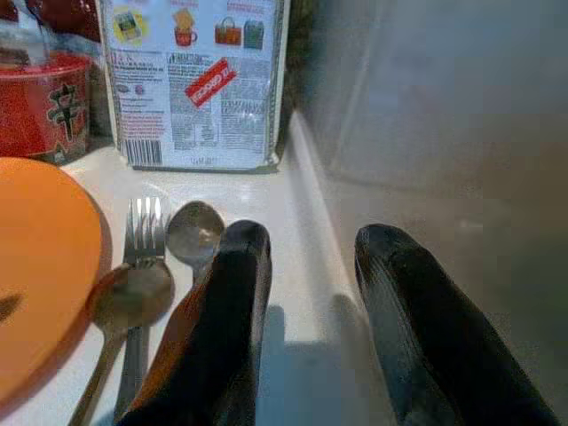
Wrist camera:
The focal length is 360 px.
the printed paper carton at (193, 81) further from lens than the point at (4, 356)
Yes

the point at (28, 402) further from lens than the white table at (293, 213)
No

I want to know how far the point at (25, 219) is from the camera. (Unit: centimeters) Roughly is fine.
It's roughly 23 centimeters from the lens.

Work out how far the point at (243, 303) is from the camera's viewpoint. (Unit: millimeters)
The camera is 66 millimeters from the point at (243, 303).

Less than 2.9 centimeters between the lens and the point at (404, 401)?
No

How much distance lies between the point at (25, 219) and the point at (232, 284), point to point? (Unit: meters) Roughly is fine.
I'd say 0.22 meters.

